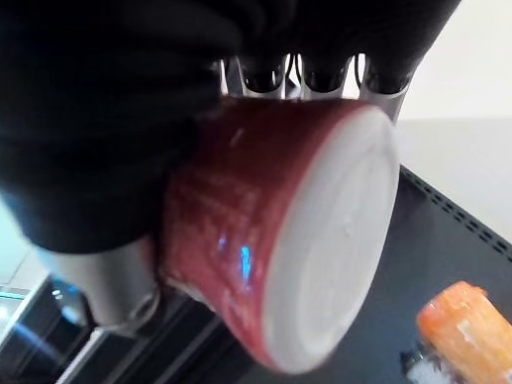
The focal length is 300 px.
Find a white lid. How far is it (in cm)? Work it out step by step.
Pixel: (332, 237)
Edge pixels: (282, 371), (380, 110)
Size in the image = √((380 − 282)² + (371 − 110)²) = 279 px
True size ≈ 6.8 cm
Distance = focal length × true size ÷ size in the image = 300 × 6.8 ÷ 279 = 7.3 cm
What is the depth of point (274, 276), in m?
0.06
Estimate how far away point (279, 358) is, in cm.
6.9
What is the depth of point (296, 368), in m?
0.07
